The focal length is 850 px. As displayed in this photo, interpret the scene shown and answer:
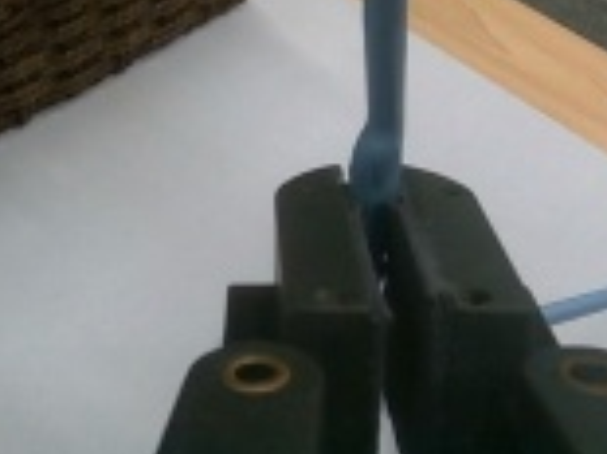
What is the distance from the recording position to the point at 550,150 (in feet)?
1.263

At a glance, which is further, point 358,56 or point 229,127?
point 358,56

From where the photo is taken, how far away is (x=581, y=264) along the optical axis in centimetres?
34.8

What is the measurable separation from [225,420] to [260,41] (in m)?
0.350

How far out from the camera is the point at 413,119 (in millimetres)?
384

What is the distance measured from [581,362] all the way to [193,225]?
26.3 centimetres

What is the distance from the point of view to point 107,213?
0.325 m

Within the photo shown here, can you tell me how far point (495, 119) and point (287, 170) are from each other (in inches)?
4.17

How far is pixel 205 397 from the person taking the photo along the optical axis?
69mm

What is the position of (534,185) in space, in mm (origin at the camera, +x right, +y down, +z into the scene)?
(100, -18, 371)

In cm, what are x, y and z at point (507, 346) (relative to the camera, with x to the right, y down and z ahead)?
(1.8, 1.1, 7.7)

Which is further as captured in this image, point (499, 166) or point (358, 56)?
point (358, 56)

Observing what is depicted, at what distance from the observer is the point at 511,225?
0.354 meters

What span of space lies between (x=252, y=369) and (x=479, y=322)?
21 mm

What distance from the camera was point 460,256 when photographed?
86 mm

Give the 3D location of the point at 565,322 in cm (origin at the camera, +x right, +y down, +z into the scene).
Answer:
(10.0, 3.6, 32.7)

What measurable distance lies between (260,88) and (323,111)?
0.030 meters

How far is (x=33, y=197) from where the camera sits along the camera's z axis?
0.325 m

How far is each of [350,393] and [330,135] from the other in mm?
297

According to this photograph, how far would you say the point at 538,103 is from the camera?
0.436 metres
